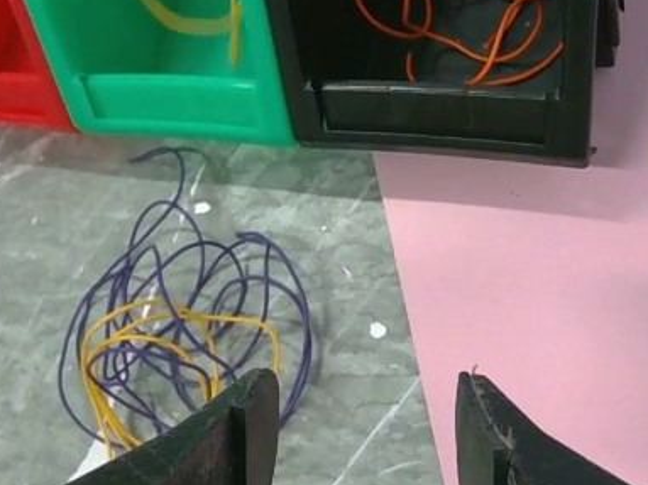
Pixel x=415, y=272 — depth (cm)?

I'd estimate 30.4 cm.

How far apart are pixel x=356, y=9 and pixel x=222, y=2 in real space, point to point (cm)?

Somewhere around 10.4 cm.

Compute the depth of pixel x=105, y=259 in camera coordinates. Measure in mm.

The depth is 379 mm.

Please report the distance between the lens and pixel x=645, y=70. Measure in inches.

Estimated at 11.4 in.

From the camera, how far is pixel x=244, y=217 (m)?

Pixel x=244, y=217 sits about 0.351 m away.

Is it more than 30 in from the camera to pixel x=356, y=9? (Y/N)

N

